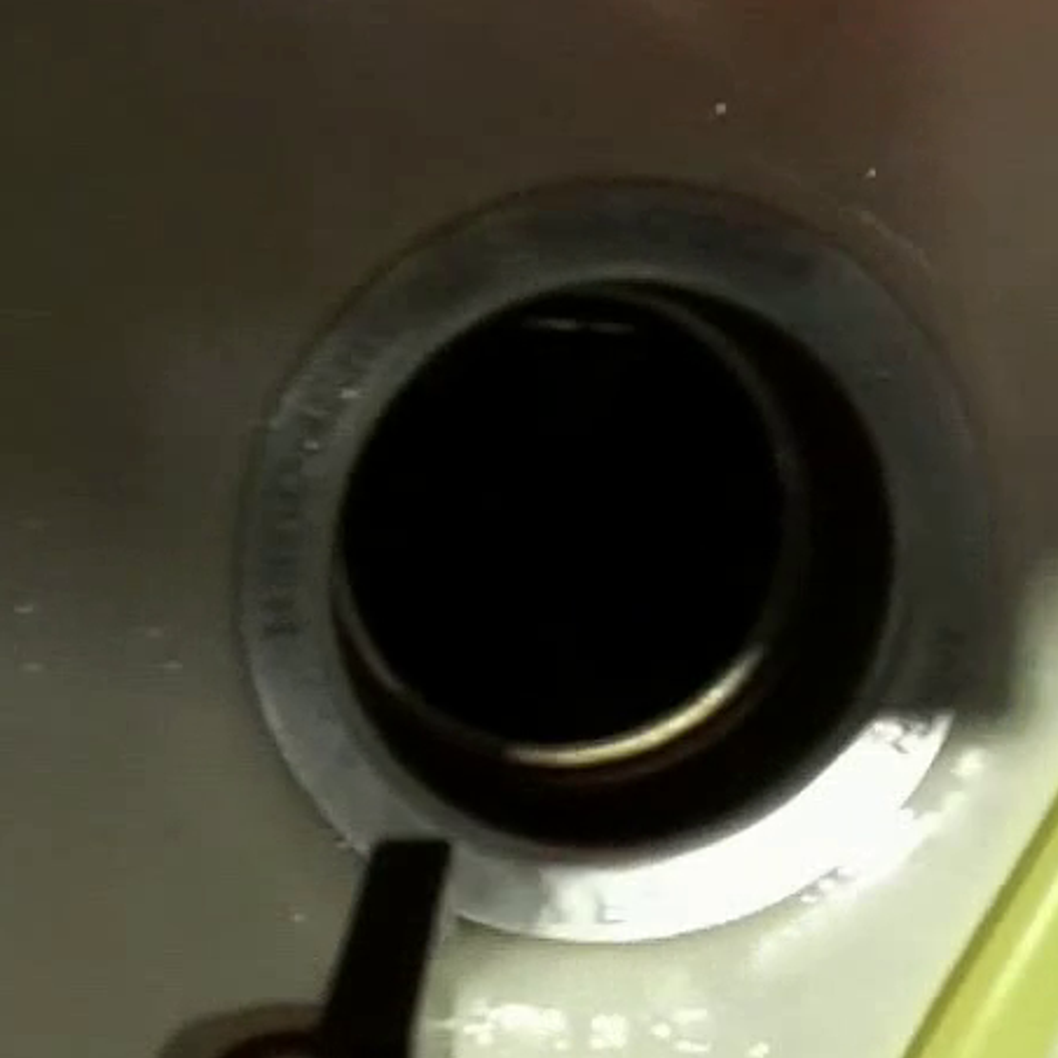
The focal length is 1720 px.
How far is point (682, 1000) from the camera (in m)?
0.27
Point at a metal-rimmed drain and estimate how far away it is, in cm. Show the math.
Position in the image: (623, 513)
Edge pixels: (616, 186), (616, 939)
Apparent span = 939 - 186 = 753 px
True span ~ 11.2 cm
Distance from the camera = focal length * true span / apparent span = 1720 * 11.2 / 753 = 25.6 cm
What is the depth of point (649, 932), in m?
0.27
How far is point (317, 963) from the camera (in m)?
0.26
